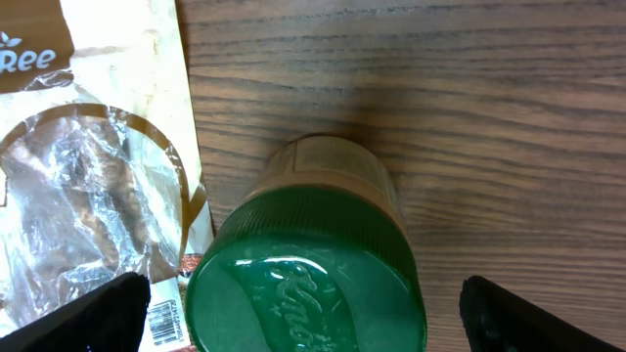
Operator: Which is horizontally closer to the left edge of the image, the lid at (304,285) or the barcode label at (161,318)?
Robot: the barcode label
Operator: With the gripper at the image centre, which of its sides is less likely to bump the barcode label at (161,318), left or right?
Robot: right
